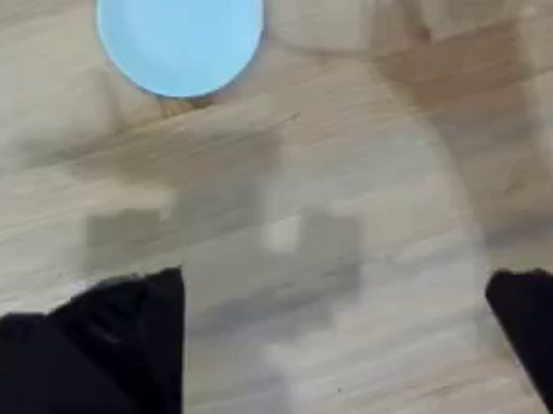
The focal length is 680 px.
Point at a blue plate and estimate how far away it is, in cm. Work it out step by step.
Position in the image: (180, 10)
Edge pixels: (95, 14), (264, 14)
Size in pixels = 264 - 95 = 169 px
True size ≈ 11.7 cm
Depth = focal length * true size / size in pixels = 680 * 11.7 / 169 = 47.1 cm
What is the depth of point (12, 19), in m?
0.465
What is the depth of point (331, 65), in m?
0.483
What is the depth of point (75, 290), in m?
0.480
